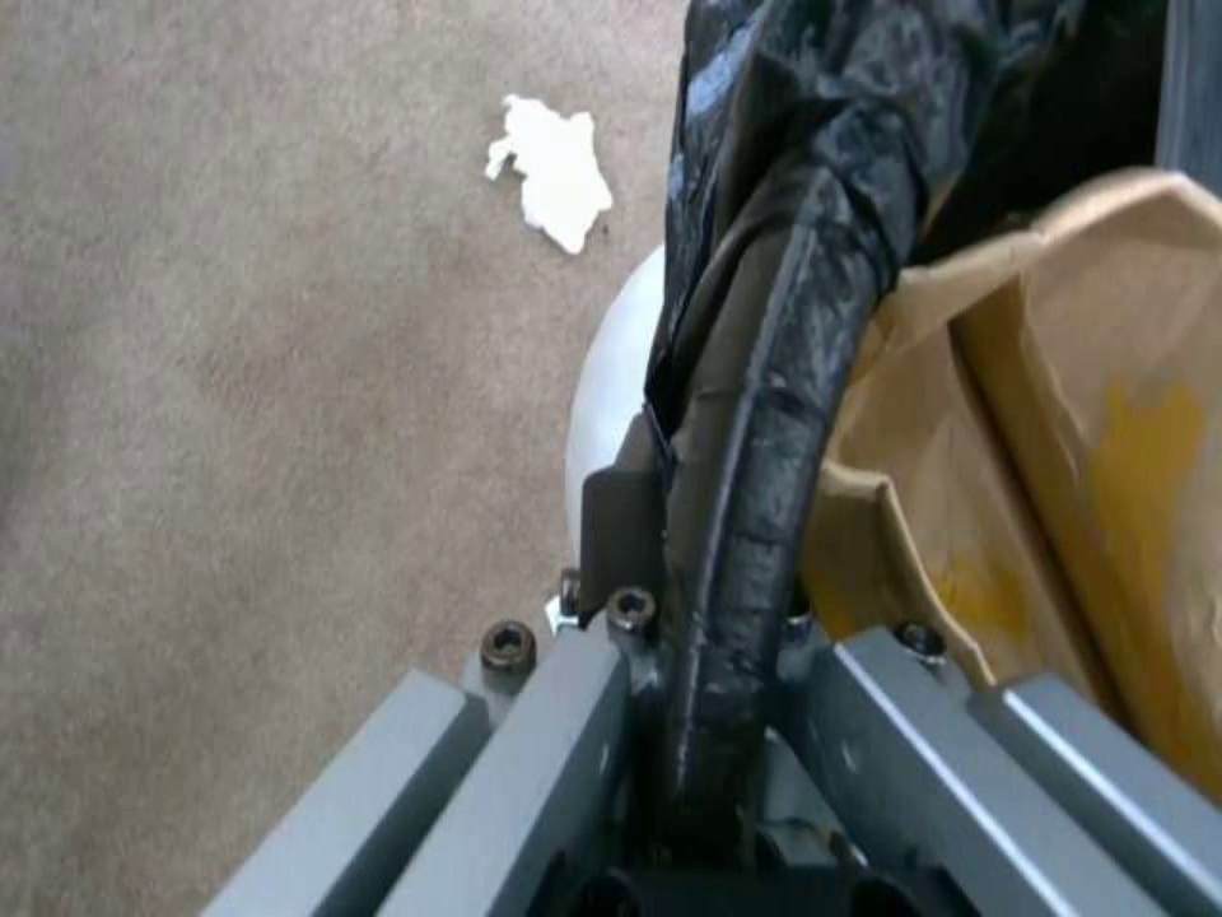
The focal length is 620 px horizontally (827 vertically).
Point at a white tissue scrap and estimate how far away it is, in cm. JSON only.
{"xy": [567, 192], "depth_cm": 52.4}
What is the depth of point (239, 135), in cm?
44.0
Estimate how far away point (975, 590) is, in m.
0.137
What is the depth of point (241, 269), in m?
0.421
